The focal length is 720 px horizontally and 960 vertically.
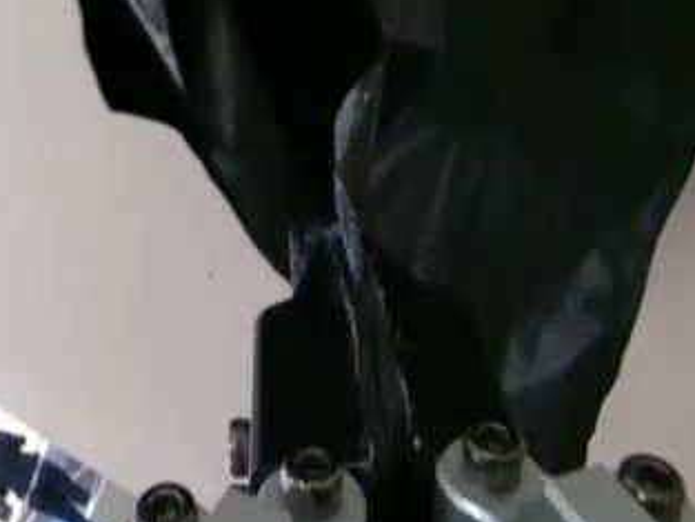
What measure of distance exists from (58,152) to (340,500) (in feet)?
1.483

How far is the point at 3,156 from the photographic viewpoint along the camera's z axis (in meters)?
0.499

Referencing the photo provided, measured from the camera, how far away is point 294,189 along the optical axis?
145 millimetres

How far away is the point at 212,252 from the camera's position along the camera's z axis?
1.694 feet

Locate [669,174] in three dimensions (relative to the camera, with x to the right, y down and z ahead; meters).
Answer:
(0.120, -0.024, 0.287)

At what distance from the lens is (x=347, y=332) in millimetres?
121

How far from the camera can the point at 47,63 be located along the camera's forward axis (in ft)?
1.476

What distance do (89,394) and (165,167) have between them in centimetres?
23.8

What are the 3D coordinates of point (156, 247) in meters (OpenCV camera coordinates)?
(-0.141, -0.007, 0.523)

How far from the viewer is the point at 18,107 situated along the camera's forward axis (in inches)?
18.63

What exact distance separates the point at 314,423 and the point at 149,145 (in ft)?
1.293

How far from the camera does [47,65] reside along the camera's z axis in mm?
451

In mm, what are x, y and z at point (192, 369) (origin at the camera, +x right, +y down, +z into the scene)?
(-130, 68, 593)

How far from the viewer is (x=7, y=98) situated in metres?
0.470

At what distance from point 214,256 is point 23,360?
23.6cm

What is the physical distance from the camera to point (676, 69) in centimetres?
29.0

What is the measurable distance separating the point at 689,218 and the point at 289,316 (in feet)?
1.229

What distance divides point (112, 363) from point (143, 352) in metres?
0.038
